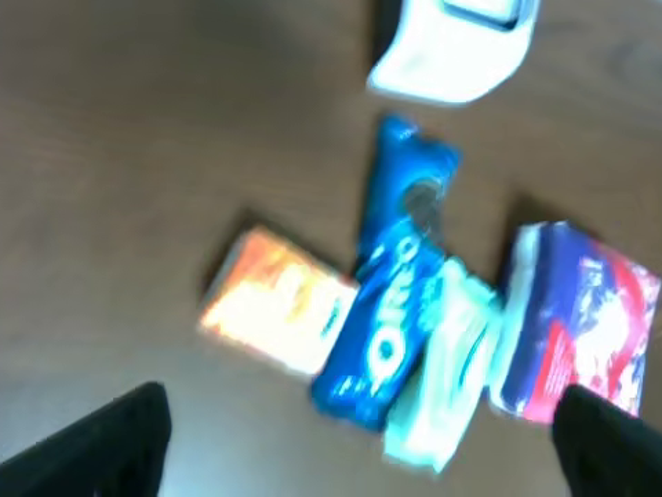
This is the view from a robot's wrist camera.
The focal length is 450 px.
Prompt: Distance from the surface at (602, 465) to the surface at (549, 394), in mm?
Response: About 245 millimeters.

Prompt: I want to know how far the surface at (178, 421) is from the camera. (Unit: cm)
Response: About 25.0 centimeters.

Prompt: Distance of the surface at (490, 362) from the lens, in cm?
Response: About 30.3 centimeters.

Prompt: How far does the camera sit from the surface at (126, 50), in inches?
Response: About 9.7 inches.

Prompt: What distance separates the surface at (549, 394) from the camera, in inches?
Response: About 11.5 inches.

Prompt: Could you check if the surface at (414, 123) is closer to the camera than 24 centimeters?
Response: No.

